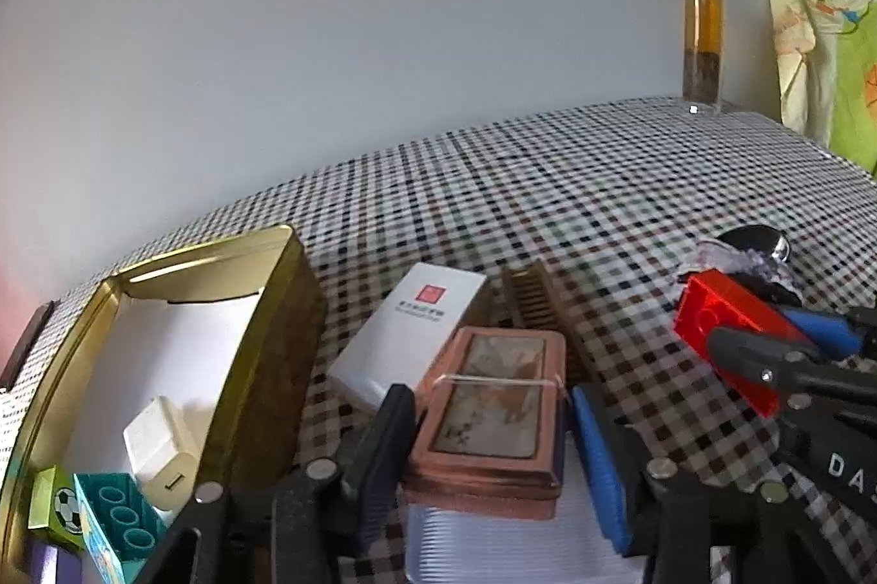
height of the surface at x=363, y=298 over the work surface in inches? about 0 inches
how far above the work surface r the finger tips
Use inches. about 1 inch
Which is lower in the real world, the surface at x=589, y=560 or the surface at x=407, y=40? the surface at x=589, y=560
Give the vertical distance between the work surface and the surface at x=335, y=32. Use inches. about 6 inches
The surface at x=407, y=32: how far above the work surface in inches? about 5 inches
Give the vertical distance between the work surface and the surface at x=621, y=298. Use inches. about 0 inches
